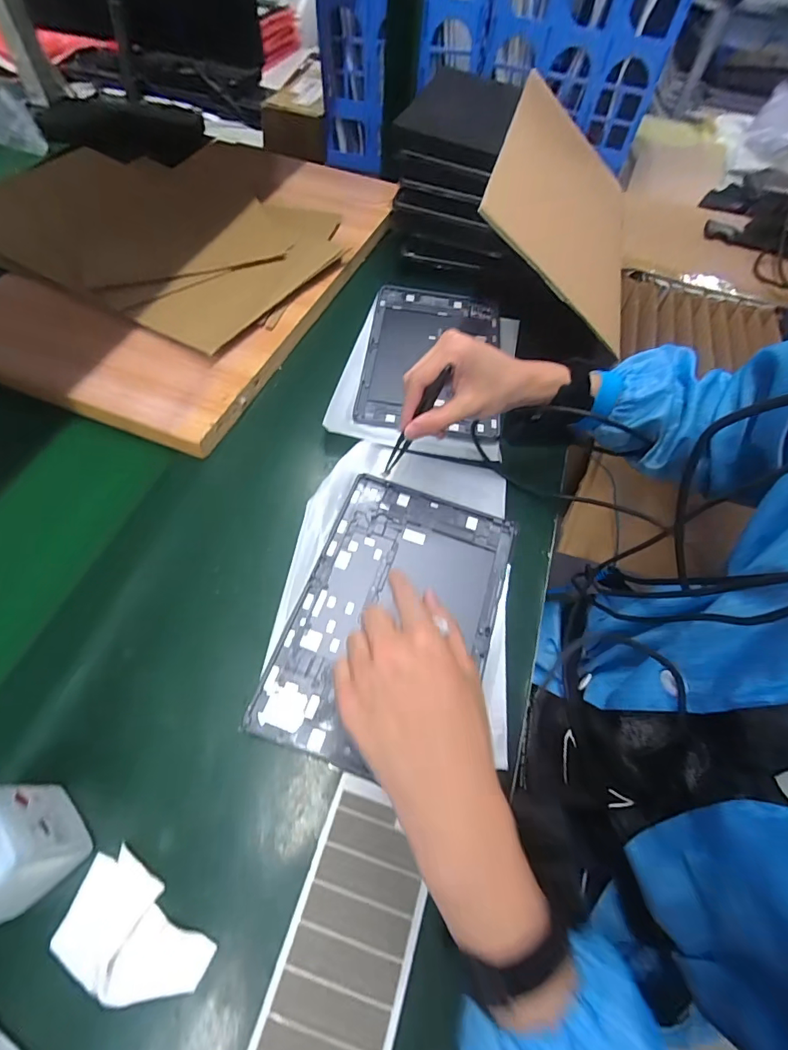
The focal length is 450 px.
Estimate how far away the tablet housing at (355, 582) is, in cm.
39.9
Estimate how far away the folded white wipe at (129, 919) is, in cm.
27.4
